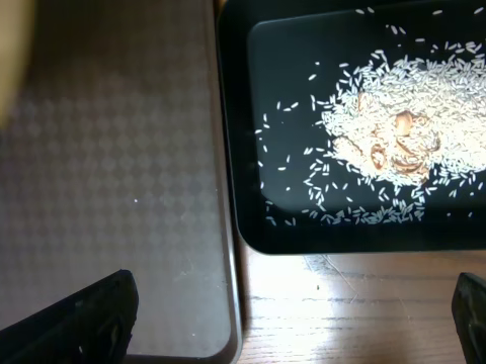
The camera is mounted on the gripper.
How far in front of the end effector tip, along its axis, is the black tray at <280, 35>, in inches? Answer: about 8.2 in
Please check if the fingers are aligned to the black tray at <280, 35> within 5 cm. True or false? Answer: false
